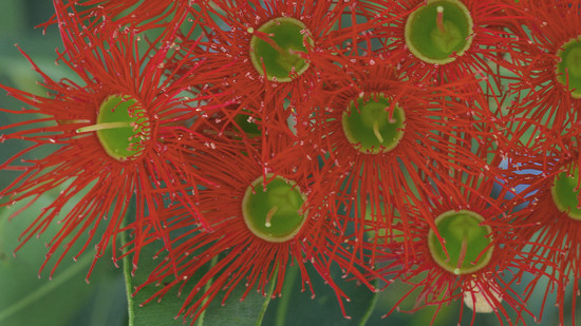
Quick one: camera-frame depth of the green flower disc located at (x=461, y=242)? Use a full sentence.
From where the picture was taken, the green flower disc located at (x=461, y=242) is about 17.4 centimetres away.
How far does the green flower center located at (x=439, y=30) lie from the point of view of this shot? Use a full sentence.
The camera depth at the green flower center located at (x=439, y=30) is 16.2 centimetres.
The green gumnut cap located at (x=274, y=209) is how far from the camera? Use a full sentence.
From the viewpoint of this photo, the green gumnut cap located at (x=274, y=209) is 16.6 centimetres away.
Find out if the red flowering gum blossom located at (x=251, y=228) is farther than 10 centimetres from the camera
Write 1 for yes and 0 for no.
1
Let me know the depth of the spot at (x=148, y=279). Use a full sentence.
The distance between the lens and the spot at (x=148, y=279) is 16.5 centimetres.
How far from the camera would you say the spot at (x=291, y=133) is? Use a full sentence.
The camera sees the spot at (x=291, y=133) at a depth of 15.3 centimetres.
